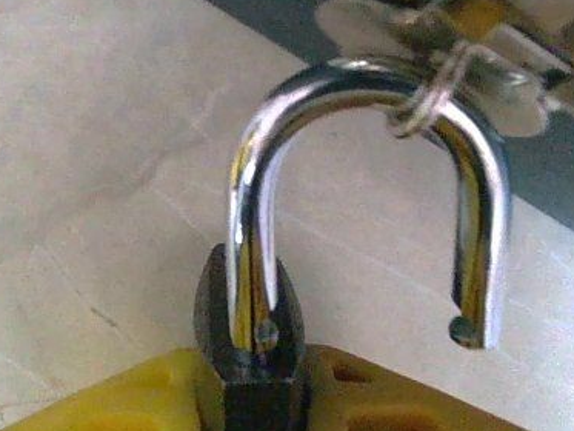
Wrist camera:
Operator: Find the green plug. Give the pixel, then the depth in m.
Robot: Not in frame.
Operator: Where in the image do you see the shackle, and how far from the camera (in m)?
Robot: x=359, y=80, 0.06 m
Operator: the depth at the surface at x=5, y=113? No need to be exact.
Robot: 0.09 m.
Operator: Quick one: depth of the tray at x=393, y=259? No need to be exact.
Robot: Not in this picture.
